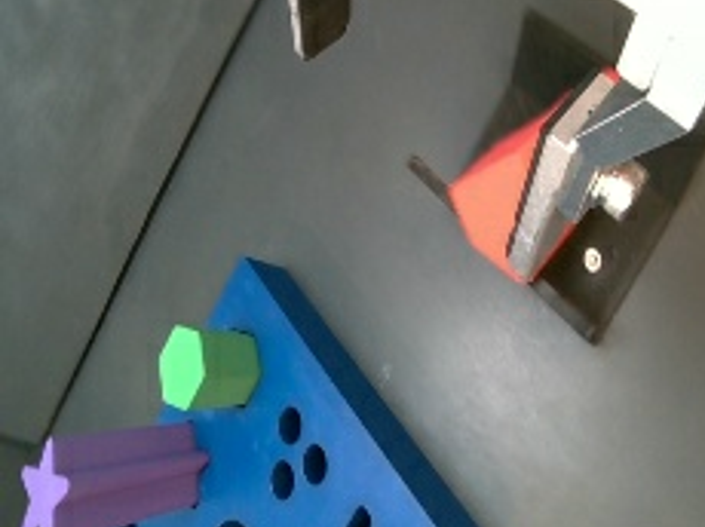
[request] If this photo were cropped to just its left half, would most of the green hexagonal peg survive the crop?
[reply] yes
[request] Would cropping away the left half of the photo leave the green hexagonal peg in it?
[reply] no
